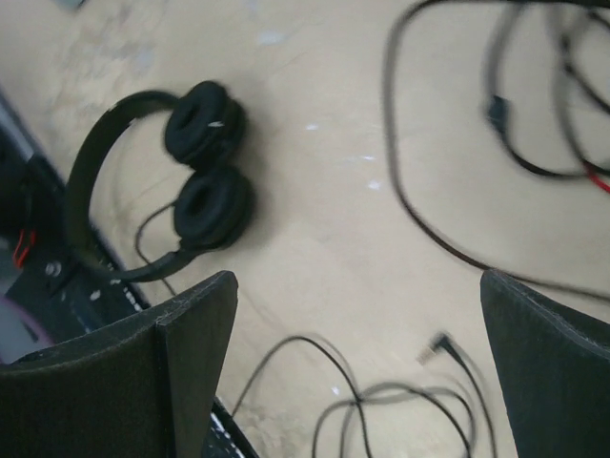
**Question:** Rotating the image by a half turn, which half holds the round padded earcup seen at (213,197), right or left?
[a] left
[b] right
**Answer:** b

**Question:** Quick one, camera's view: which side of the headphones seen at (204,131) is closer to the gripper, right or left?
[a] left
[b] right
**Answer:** b

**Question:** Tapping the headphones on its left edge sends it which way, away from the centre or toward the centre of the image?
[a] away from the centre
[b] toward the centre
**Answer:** b

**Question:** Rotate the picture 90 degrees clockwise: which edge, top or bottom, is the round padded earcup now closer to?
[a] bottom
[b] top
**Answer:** b

